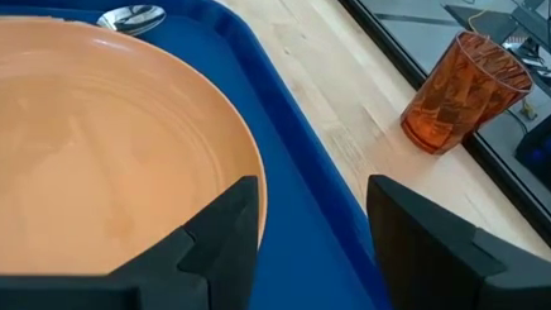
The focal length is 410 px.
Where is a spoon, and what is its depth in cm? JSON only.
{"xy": [132, 19], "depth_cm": 36.3}
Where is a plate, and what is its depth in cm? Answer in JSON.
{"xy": [58, 142], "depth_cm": 26.4}
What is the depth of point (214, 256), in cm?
6.3
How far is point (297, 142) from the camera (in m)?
0.35
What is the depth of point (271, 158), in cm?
33.9
